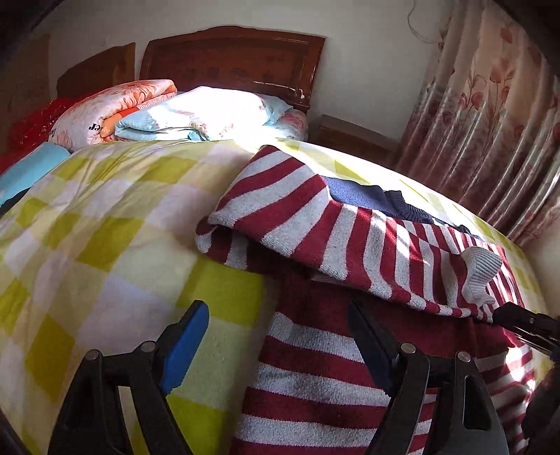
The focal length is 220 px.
In this image, the depth of the spot at (103, 240) is roughly 5 inches.
In this image, the depth of the spot at (128, 197) is roughly 7 inches.
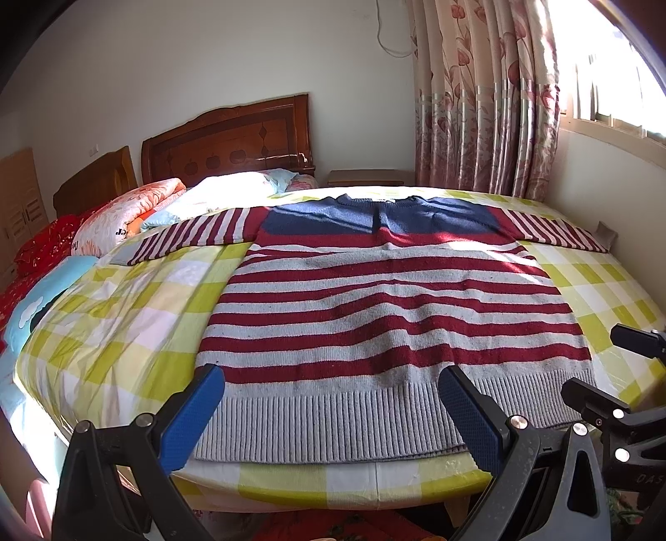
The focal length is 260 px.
In this image, the depth of the striped sweater seen at (387, 308) is roughly 8 inches.
In this image, the depth of the wooden headboard seen at (229, 141) is roughly 59 inches.
